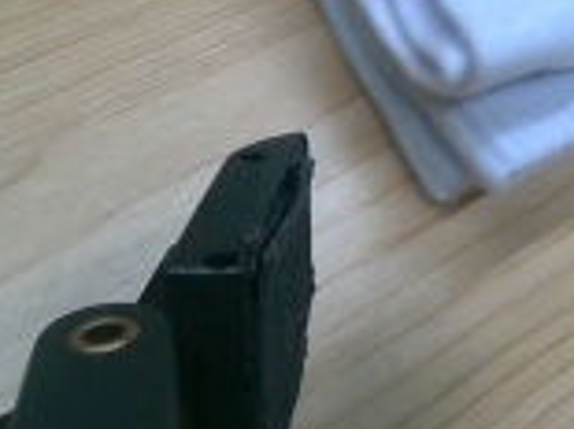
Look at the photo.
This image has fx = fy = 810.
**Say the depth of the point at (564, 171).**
That's 15.1 centimeters.

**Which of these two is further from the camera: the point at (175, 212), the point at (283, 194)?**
The point at (175, 212), by depth.

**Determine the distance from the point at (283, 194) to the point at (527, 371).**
Roughly 6.6 centimeters.

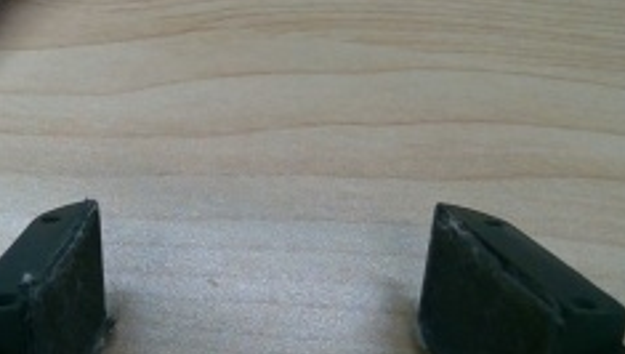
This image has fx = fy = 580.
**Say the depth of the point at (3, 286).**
That's 6.2 centimeters.

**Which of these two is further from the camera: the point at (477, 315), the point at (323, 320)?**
The point at (323, 320), by depth.

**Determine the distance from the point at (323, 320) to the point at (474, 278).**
Roughly 3.3 centimeters.

